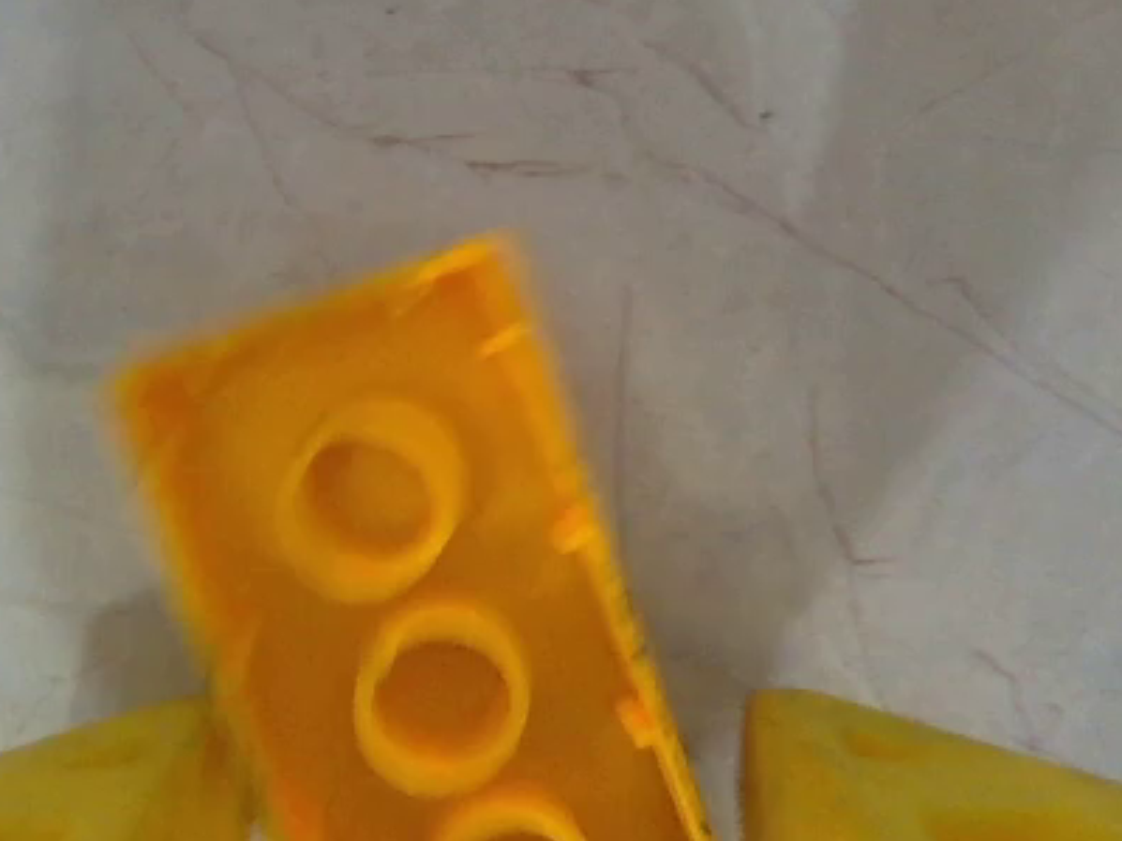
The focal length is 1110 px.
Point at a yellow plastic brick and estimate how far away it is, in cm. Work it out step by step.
Location: (381, 533)
Endpoints: (243, 747), (632, 614)
Size in pixels = sqrt((632 - 243)**2 + (747 - 614)**2) = 411 px
Real size ~ 3.1 cm
Distance from the camera = focal length * real size / size in pixels = 1110 * 3.1 / 411 = 8.4 cm
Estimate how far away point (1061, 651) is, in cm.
10.1
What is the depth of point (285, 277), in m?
0.095
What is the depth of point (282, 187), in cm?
9.5
